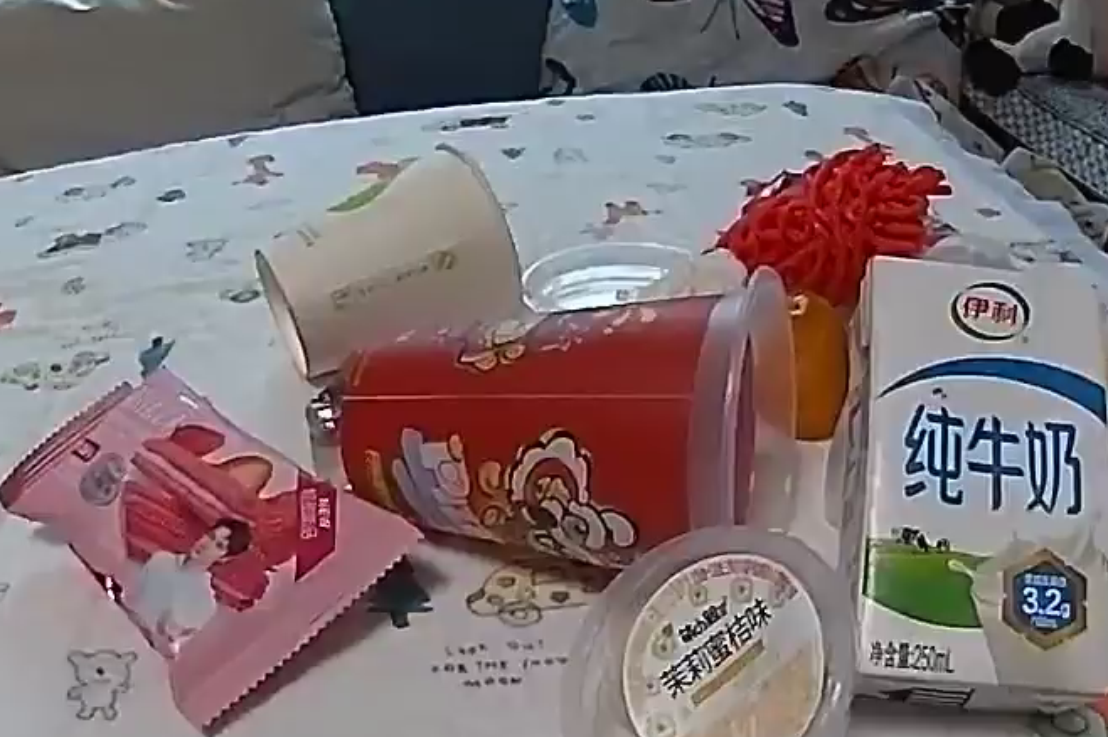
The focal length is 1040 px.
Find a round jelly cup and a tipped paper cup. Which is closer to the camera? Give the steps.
Round jelly cup: at (709, 685), depth ~ 21.6 cm
Tipped paper cup: at (389, 268), depth ~ 35.7 cm
Compare the depths: 21.6 < 35.7
Closer to the camera: round jelly cup
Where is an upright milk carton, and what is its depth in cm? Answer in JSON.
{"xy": [989, 480], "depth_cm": 22.5}
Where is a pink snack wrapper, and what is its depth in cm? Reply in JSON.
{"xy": [211, 542], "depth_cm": 26.8}
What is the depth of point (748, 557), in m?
0.222
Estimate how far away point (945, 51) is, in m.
1.272
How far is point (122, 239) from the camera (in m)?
0.511
